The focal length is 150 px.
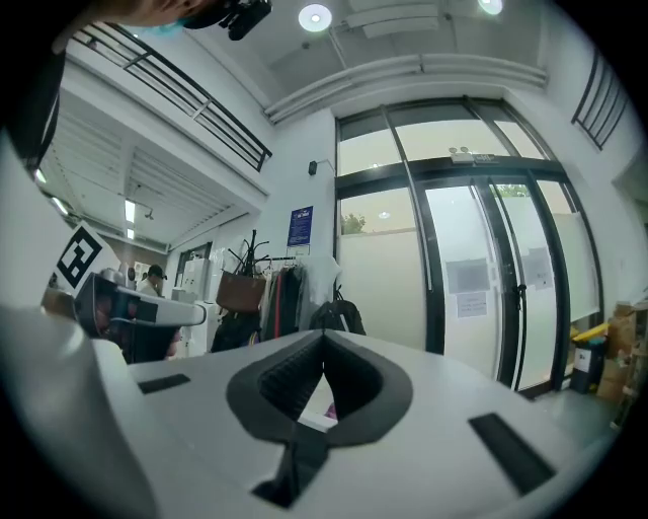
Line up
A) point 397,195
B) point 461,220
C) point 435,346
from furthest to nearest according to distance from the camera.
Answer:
1. point 397,195
2. point 461,220
3. point 435,346

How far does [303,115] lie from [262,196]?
221.3cm

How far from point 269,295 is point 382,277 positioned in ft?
3.505

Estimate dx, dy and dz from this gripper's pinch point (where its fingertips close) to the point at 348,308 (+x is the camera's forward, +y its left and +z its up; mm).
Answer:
(968, -192, -328)

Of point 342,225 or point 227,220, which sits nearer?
point 342,225

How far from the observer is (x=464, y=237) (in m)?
1.175

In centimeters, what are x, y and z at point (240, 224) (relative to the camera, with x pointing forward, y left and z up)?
(225.6, 133.6, 51.6)

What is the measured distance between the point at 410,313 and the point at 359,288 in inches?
21.76

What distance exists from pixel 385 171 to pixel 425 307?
1567 mm

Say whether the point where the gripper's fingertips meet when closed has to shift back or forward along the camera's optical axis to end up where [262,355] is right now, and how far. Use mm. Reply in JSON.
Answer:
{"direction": "back", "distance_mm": 38}

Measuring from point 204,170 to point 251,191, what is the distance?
693 millimetres

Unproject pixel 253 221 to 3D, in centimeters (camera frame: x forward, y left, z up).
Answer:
(209.9, 102.5, 51.6)

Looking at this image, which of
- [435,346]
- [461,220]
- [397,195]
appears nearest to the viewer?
[435,346]

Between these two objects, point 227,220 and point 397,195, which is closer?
point 397,195

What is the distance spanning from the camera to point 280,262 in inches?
56.17

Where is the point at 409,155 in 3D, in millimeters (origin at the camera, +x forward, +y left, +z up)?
(1626, -1124, 1319)

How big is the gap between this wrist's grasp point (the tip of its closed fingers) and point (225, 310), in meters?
1.271

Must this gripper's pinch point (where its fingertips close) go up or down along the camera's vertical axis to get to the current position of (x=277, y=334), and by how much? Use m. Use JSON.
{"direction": "down", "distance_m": 0.503}

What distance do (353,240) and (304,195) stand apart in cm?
80.5

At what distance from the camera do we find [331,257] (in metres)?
1.242

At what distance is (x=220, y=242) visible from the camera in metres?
2.419

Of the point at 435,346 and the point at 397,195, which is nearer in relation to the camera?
the point at 435,346

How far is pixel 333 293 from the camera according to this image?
1180mm

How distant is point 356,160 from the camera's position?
1981 mm

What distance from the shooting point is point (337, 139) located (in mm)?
2240

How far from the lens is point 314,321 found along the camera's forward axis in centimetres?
105.6

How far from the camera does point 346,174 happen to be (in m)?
1.876
